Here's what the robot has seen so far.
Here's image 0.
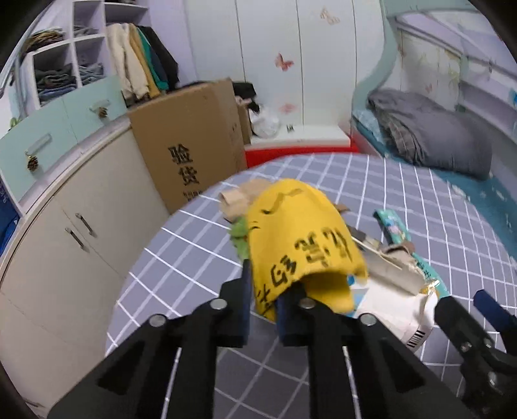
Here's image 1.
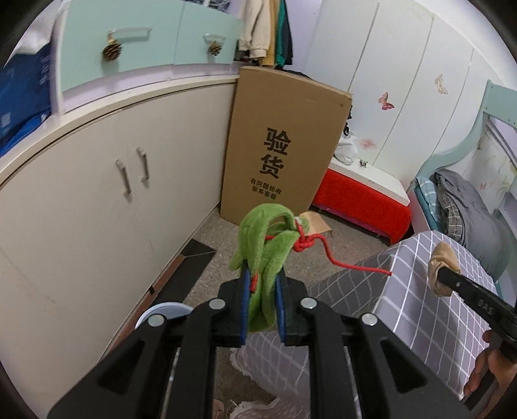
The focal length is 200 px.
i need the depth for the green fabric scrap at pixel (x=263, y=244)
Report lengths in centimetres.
The camera is 10.8 centimeters from the green fabric scrap at pixel (x=263, y=244).
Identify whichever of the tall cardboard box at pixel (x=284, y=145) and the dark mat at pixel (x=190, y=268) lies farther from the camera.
My answer is the dark mat.
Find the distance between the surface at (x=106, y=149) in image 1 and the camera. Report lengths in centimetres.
It's about 31.9 centimeters away.
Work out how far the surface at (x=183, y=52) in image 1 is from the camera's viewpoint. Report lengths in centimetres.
45.0 centimeters.
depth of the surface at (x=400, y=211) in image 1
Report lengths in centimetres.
Estimated at 108.1 centimeters.
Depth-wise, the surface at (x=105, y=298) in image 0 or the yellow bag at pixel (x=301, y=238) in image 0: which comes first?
Should be the yellow bag at pixel (x=301, y=238) in image 0.
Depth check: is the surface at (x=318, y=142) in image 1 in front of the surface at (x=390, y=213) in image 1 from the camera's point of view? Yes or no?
Yes
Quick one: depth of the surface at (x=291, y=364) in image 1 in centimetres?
I'd say 20.9 centimeters.
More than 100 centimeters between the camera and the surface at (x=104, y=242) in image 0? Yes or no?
No
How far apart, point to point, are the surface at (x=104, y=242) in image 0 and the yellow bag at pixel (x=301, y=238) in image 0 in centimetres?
About 85.1 centimeters, straight-line.
